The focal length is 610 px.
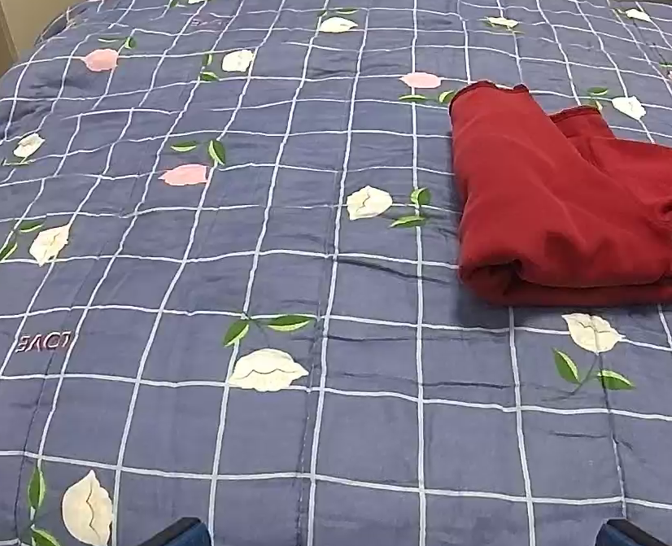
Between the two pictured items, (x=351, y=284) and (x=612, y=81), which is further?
(x=612, y=81)

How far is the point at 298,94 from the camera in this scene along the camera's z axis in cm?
72.2

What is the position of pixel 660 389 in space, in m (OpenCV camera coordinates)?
(0.237, 0.079, 0.390)

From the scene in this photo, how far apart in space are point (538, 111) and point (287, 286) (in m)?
0.307

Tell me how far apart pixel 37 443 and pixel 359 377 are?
0.248 meters

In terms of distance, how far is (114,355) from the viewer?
0.452 metres

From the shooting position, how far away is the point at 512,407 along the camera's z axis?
0.398 meters

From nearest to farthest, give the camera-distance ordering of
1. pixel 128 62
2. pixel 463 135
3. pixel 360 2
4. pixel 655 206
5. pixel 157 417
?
pixel 157 417
pixel 655 206
pixel 463 135
pixel 128 62
pixel 360 2

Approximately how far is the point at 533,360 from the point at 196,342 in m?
0.255

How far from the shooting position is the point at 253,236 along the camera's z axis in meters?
0.541

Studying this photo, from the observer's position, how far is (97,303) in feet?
1.627

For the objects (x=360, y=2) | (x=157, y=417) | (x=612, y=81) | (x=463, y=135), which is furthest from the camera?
(x=360, y=2)

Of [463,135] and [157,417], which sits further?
[463,135]

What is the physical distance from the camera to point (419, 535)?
343 millimetres

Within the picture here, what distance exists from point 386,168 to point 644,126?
328 millimetres

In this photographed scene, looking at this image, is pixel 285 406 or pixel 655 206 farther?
pixel 655 206

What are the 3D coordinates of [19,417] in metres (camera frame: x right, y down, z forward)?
(-0.250, 0.101, 0.417)

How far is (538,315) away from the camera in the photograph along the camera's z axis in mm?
451

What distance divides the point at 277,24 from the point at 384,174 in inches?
16.16

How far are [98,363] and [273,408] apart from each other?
15.1cm

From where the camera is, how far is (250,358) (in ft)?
1.460

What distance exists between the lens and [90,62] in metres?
0.793

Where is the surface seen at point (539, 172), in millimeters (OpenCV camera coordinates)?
(168, -88, 484)
